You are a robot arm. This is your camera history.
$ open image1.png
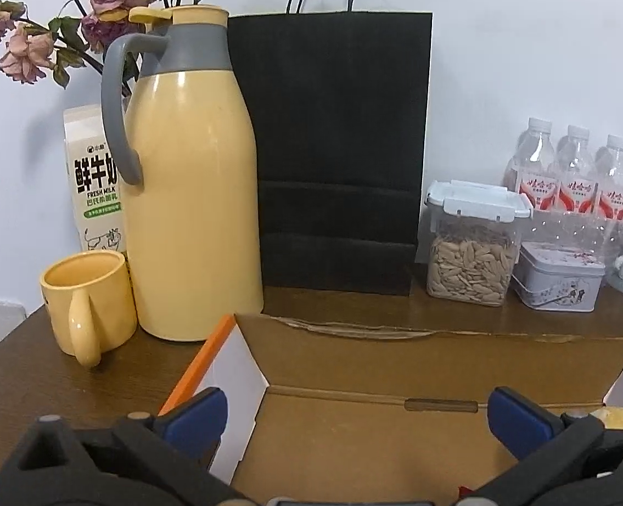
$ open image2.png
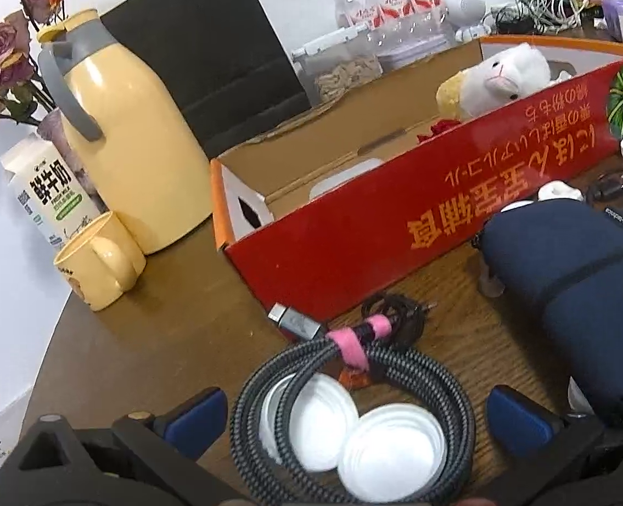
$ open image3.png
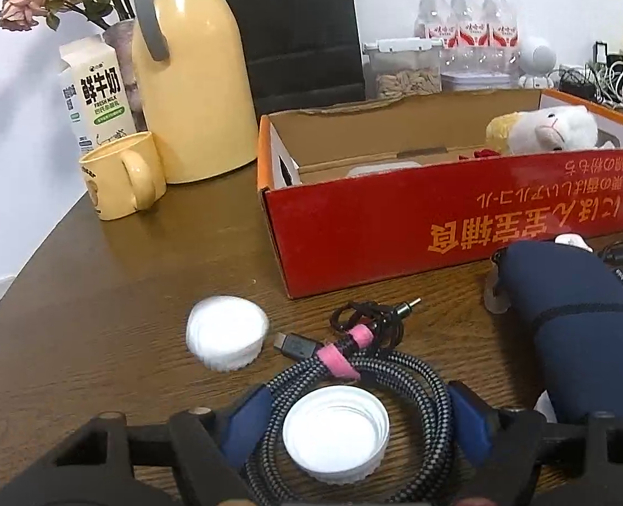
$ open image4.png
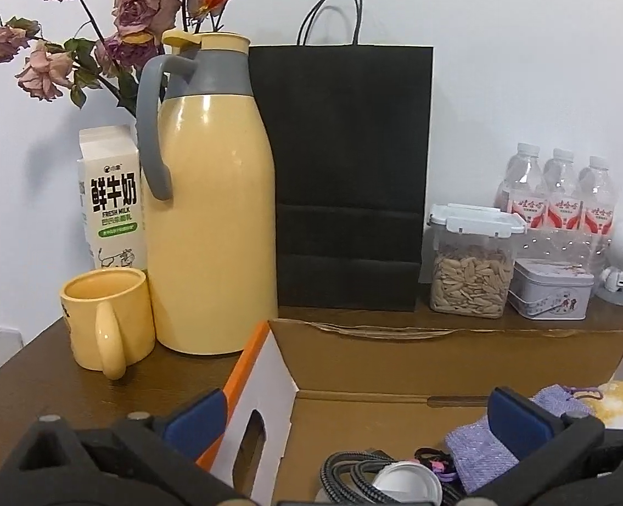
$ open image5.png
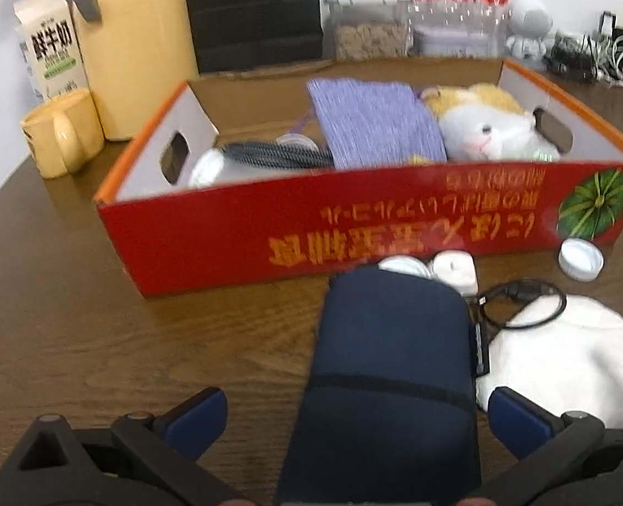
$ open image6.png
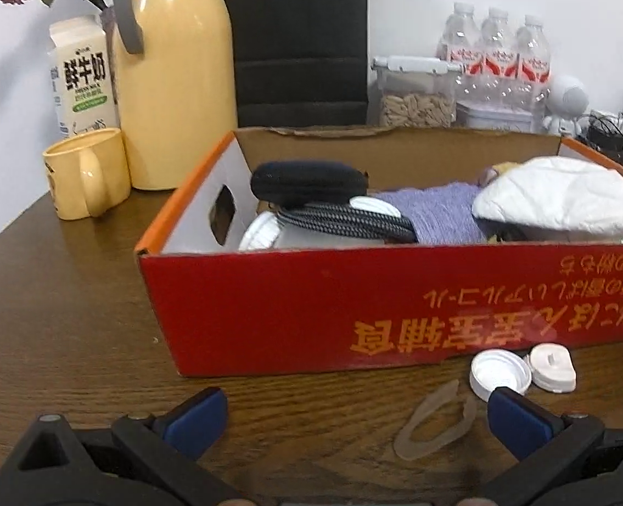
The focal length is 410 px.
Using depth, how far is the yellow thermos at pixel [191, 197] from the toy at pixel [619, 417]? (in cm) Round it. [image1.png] roughly 36 centimetres
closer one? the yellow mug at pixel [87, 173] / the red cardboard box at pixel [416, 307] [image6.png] the red cardboard box
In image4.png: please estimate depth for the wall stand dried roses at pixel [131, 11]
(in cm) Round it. roughly 35 centimetres
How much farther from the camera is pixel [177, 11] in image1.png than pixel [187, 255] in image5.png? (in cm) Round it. 8 centimetres
